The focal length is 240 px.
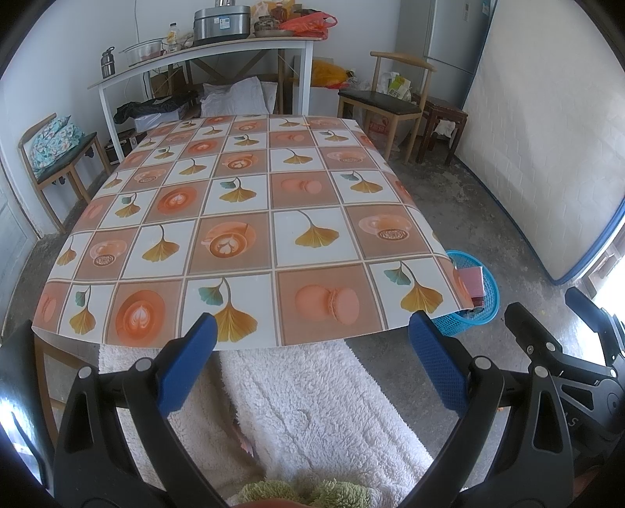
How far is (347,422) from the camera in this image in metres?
0.181

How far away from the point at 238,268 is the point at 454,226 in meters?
1.142

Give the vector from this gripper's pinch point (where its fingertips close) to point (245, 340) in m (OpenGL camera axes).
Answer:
(-0.059, -0.045, -0.062)

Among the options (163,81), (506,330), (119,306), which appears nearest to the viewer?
(119,306)

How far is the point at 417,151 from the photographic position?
4.968ft

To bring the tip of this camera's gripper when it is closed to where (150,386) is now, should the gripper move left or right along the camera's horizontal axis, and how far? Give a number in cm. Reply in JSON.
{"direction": "left", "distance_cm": 5.2}

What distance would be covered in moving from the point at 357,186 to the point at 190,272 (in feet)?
0.875

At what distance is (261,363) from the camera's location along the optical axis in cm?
19.9

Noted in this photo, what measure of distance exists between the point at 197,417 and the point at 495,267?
121.8 centimetres

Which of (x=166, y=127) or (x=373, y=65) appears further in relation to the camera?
(x=373, y=65)

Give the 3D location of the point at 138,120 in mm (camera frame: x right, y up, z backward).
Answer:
(-1003, 730, -950)

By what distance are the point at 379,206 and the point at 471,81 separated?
2016 millimetres

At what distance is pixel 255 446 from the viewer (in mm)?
169

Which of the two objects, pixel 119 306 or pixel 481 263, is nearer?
pixel 119 306

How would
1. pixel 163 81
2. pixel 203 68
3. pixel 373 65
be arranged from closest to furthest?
1. pixel 163 81
2. pixel 203 68
3. pixel 373 65

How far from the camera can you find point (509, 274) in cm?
86.7

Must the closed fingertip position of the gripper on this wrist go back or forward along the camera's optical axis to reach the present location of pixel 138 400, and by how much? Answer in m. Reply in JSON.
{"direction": "back", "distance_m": 0.086}

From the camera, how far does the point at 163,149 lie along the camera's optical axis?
1.493ft

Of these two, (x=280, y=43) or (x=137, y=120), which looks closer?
(x=280, y=43)

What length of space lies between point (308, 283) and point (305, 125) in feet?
1.486

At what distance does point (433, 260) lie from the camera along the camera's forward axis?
26.6cm

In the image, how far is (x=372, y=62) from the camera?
175.9 cm

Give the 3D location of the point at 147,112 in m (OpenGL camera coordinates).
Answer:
(-0.933, 0.762, -0.940)

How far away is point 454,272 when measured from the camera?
10.43 inches

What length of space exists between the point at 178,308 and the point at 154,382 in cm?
17.0

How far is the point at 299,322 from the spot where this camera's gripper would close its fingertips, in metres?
0.084

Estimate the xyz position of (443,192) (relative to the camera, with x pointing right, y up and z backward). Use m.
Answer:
(0.779, 0.338, -1.258)
